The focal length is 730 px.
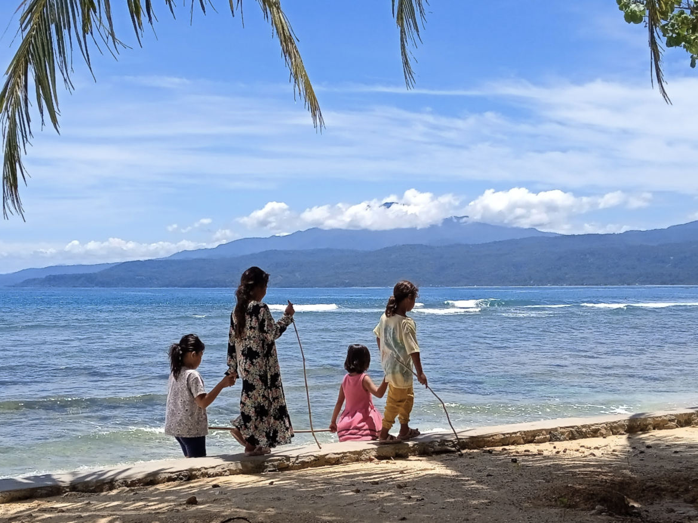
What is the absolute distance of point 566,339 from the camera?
2030cm

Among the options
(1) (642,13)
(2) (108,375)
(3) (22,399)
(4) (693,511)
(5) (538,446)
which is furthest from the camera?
(2) (108,375)

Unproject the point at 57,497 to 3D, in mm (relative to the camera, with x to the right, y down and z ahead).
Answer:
(-1639, 1330, 4069)

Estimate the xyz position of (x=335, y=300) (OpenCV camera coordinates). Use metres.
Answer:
(-1.20, 3.44, 63.21)

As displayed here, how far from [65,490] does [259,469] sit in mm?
1146

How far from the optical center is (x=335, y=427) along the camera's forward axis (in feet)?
18.8

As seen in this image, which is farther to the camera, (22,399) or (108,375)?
(108,375)

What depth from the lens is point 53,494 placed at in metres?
4.12

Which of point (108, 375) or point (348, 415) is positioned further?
point (108, 375)

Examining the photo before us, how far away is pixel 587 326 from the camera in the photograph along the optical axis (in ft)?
85.9

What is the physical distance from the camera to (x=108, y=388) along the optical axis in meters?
11.7

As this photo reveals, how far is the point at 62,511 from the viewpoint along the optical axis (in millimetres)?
3711

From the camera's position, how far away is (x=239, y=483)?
168 inches

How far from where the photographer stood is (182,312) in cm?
4083

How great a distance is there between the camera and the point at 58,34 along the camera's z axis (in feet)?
12.6

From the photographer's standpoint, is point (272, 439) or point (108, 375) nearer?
point (272, 439)

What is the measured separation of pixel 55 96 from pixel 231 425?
5561 mm

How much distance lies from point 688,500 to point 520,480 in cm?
87

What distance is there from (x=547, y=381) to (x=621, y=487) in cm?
797

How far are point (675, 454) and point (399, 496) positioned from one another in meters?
2.03

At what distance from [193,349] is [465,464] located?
1.95m

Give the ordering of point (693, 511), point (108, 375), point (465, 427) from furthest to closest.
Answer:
point (108, 375) → point (465, 427) → point (693, 511)

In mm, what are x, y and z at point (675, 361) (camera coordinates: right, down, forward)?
(6376, 1951, 14246)
